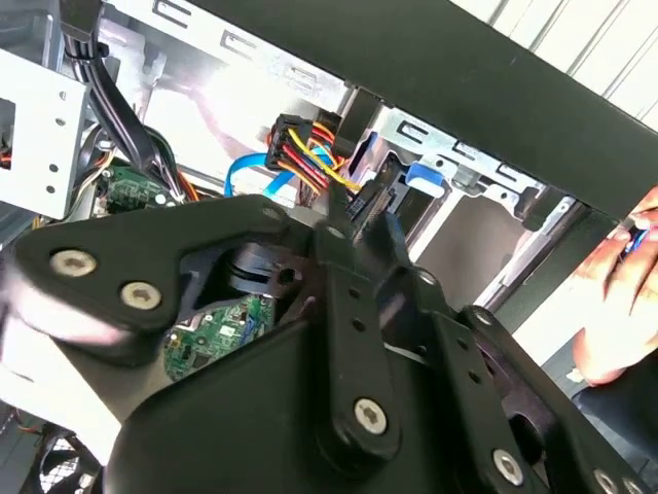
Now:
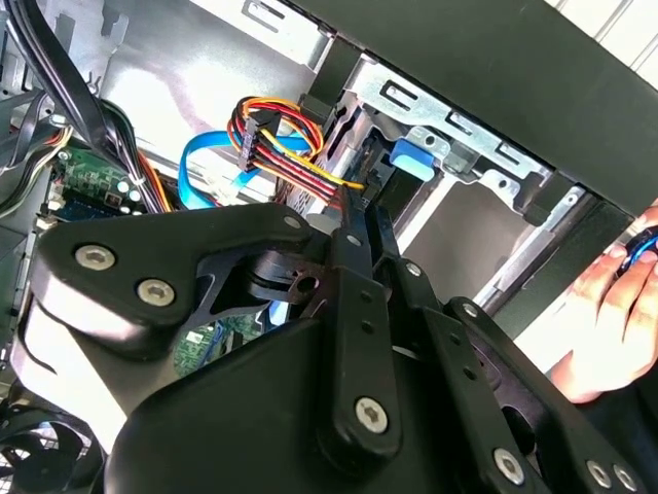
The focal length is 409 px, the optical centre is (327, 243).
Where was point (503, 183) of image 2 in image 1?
[504, 195]
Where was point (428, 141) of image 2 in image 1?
[438, 164]
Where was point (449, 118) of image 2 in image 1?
[456, 148]
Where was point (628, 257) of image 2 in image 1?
[631, 242]
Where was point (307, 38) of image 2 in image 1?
[336, 92]
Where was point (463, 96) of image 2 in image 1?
[466, 131]
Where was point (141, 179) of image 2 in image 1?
[182, 195]
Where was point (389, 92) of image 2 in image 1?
[404, 129]
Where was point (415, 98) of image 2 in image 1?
[426, 133]
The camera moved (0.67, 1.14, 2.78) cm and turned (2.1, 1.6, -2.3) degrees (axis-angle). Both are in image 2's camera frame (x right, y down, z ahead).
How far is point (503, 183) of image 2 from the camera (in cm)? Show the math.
In image 1: (504, 195)
Lens distortion: small
Without the rotation = (504, 195) rotated by (-2.1, -1.6, 2.3) degrees = (491, 217)
Disparity in y = 217 - 183 = 34 px
Pixels from centre = 217 - 243 = -26 px
Depth = (focal length * move down - pixels from centre * move ahead) / disparity = (409 * 1.14 - (-26) * 2.78) / 34 = (466.26 - (-72.28)) / 34 = 538.54 / 34 = 15.8 cm
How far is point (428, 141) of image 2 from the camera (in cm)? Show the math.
In image 1: (438, 164)
Lens distortion: small
Without the rotation = (438, 164) rotated by (-2.1, -1.6, 2.3) degrees = (428, 184)
Disparity in y = 184 - 141 = 43 px
Pixels from centre = 184 - 243 = -59 px
Depth = (focal length * move down - pixels from centre * move ahead) / disparity = (409 * 1.14 - (-59) * 2.78) / 43 = (466.26 - (-164.02)) / 43 = 630.28 / 43 = 14.7 cm
